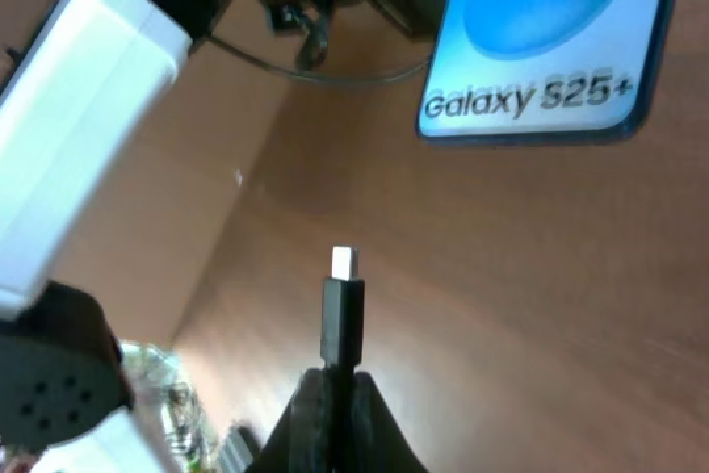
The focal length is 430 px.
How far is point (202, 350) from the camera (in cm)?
79.0
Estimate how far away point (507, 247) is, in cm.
41.3
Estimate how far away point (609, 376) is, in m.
0.317
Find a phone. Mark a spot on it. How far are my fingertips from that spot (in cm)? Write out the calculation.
Where the fingertips would meet: at (344, 391), depth ≈ 9.5 cm
Phone: at (546, 63), depth ≈ 12.6 cm
Forward = object depth - fingertip depth = 12.6 - 9.5 = 3.1 cm
Right of the fingertips ≈ 6.0 cm
Down from the fingertips ≈ -8.6 cm
Distance = √(forward² + right² + down²) = √(3.1² + 6.0² + (-8.6)²) = 10.9 cm
